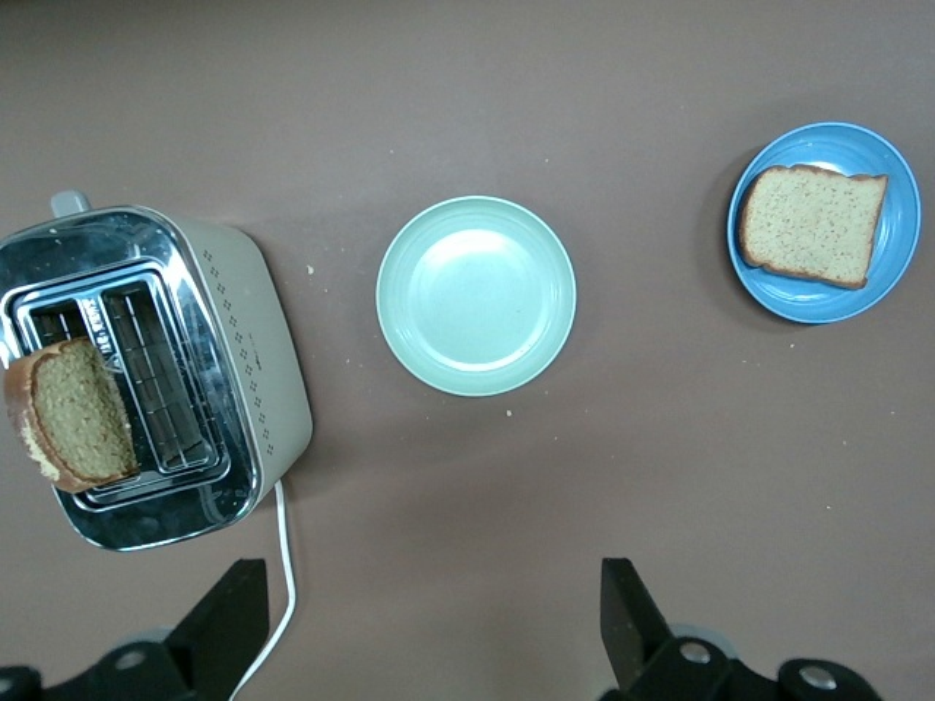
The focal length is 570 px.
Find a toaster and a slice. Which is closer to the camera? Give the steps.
Toaster: at (170, 295), depth: about 39.8 cm
Slice: at (810, 218), depth: about 55.8 cm
Depths: 39.8 < 55.8
Closer to the camera: toaster
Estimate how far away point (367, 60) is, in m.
0.550
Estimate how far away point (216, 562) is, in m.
0.617
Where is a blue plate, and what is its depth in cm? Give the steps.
Location: (849, 149)
Edges: (823, 123), (823, 322)
Size in the image = 322 - 123 = 199 px
True size: about 19.6 cm
Distance from the camera = focal length * true size / size in the image = 570 * 19.6 / 199 = 56.1 cm
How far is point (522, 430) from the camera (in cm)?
60.7
